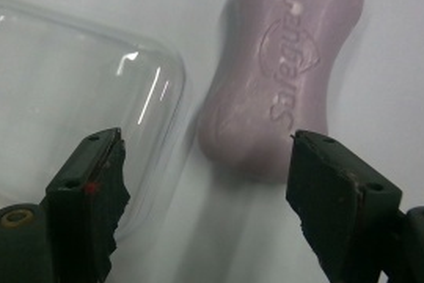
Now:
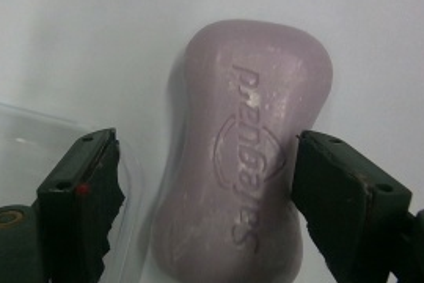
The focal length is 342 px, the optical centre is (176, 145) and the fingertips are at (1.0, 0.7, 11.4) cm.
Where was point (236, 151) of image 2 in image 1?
[278, 47]
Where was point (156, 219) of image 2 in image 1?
[204, 107]
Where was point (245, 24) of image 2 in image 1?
out of view
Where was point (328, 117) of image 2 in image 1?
[360, 39]
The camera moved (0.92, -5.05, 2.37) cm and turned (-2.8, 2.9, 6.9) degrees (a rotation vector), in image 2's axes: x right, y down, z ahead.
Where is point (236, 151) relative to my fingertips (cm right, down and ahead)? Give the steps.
Match in image 1: (278, 47)
Lens distortion: small
With the camera's turn undone = (278, 47) rotated by (2.8, -2.9, -6.9) degrees = (247, 19)
Shift in y = 19 − 151 = -132 px
Pixels from centre = 19 − 145 = -126 px
Depth = (focal length × move down − pixels from centre × move ahead) / shift = (342 × (-5.05) − (-126) × 2.37) / (-132) = (-1727.1 − (-298.62)) / (-132) = -1428.48 / (-132) = 10.8 cm
Right of the camera = (x − centre x) × depth / focal length = (236 − 176) × 10.8 / 342 = 1.9 cm
Down from the camera = (y − centre y) × depth / focal length = (151 − 145) × 10.8 / 342 = 0.2 cm
From the fingertips = (right, down, depth) − fingertips = (1.9, 0.2, 10.8) − (1.0, 0.7, 11.4) = (0.9, -0.5, -0.6) cm
Would closing now pinch that exact spot? yes
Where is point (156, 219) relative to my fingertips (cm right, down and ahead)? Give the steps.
Match in image 1: (204, 107)
Lens distortion: small
With the camera's turn undone = (204, 107) rotated by (2.8, -2.9, -6.9) degrees = (181, 88)
Shift in y = 88 − 219 = -131 px
Pixels from centre = 88 − 145 = -57 px
Depth = (focal length × move down − pixels from centre × move ahead) / shift = (342 × (-5.05) − (-57) × 2.37) / (-131) = (-1727.1 − (-135.09)) / (-131) = -1592.01 / (-131) = 12.2 cm
Right of the camera = (x − centre x) × depth / focal length = (156 − 176) × 12.2 / 342 = -0.7 cm
Down from the camera = (y − centre y) × depth / focal length = (219 − 145) × 12.2 / 342 = 2.6 cm
From the fingertips = (right, down, depth) − fingertips = (-0.7, 2.6, 12.2) − (1.0, 0.7, 11.4) = (-1.7, 1.9, 0.8) cm
Would closing now pinch that exact spot? no
